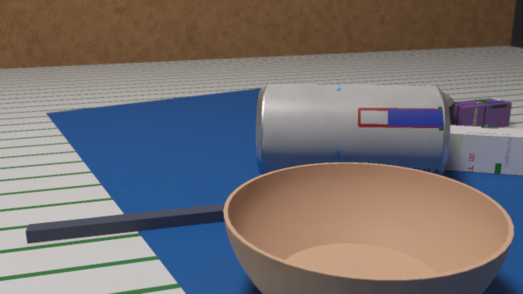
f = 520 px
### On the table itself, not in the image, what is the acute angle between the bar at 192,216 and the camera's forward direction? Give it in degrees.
approx. 77°

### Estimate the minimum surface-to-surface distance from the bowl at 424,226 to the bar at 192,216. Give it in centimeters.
approx. 4 centimeters

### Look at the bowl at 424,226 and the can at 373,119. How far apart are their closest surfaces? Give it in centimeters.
approx. 6 centimeters

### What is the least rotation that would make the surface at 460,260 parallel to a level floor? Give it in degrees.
approx. 54°

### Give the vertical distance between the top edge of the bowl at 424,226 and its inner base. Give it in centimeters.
approx. 4 centimeters

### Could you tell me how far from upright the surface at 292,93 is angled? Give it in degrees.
approx. 66°

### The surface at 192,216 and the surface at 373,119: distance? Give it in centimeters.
approx. 13 centimeters

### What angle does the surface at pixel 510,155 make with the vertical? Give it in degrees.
approx. 0°

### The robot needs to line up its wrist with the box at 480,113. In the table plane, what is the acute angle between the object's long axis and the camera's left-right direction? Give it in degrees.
approx. 20°

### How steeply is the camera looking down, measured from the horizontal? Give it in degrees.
approx. 17°

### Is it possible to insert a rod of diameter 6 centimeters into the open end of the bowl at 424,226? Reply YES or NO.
YES

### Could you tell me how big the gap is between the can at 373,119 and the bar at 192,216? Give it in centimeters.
approx. 3 centimeters

